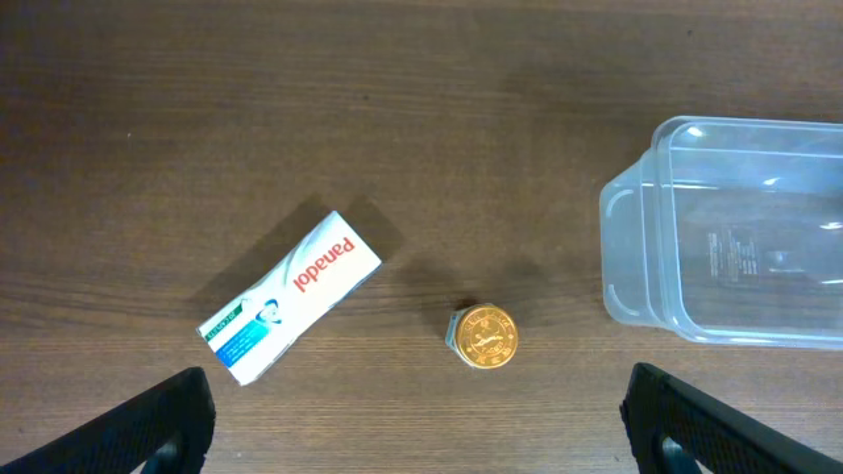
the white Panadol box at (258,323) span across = 4 centimeters
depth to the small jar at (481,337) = 27 centimeters
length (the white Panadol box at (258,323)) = 12 centimeters
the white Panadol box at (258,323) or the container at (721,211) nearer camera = The white Panadol box
